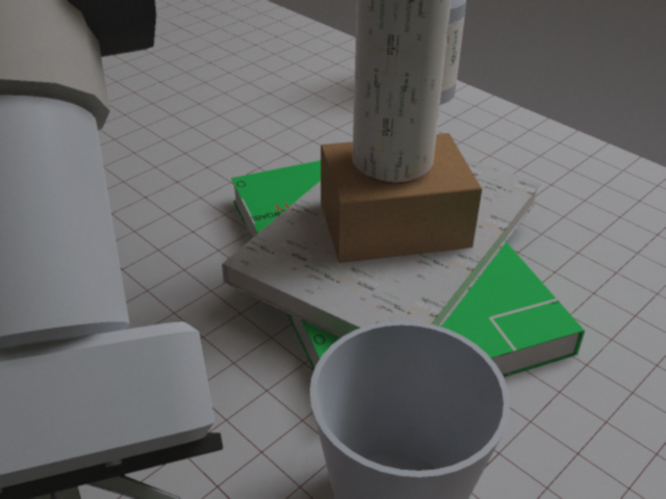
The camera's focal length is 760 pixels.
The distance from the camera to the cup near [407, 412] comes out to 42 cm.
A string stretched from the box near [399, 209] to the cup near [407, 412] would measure 13 cm.
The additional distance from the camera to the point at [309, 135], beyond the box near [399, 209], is 22 cm.
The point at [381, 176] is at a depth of 48 cm.
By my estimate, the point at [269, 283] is 49 cm from the camera.
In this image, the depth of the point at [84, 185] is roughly 24 cm.
